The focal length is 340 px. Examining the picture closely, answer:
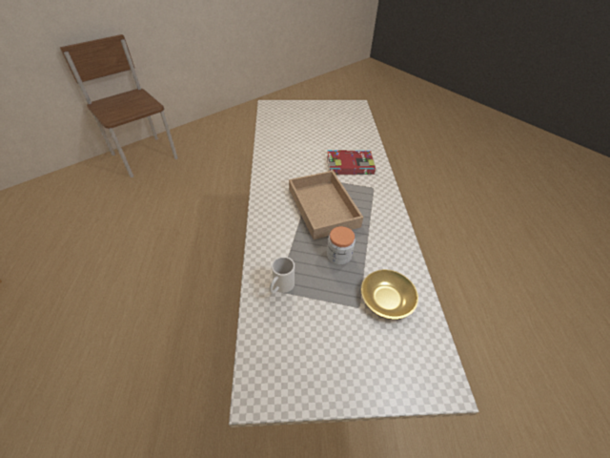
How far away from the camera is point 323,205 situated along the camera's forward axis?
1.258m

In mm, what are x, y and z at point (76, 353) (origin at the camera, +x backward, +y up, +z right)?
(-1722, -635, -1165)

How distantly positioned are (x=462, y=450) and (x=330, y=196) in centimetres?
126.1

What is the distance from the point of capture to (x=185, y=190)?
2.582m

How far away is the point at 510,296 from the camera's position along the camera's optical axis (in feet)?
6.621

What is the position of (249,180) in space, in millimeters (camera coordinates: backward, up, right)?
(-2677, 382, -442)

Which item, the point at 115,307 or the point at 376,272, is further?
the point at 115,307

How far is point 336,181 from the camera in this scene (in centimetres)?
129.2

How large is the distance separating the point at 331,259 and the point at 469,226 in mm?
1718

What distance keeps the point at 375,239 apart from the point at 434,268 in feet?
3.821

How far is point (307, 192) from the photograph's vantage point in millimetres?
1306

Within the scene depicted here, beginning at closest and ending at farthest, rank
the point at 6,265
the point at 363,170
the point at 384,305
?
the point at 384,305 < the point at 363,170 < the point at 6,265

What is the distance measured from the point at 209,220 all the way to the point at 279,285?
1532 millimetres

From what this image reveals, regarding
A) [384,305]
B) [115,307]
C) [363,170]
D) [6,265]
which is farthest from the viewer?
[6,265]

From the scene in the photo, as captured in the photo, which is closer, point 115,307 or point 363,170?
point 363,170

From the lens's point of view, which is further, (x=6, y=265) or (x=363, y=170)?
(x=6, y=265)

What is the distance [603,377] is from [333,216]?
66.64 inches

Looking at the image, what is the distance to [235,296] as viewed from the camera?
77.56 inches

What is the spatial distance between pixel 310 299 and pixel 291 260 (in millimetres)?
128

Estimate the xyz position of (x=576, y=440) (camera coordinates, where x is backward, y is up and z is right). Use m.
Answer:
(-1.517, -0.949, 1.219)

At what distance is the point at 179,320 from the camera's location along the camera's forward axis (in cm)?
186.0

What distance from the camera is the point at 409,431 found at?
4.997ft

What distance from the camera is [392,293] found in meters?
1.008
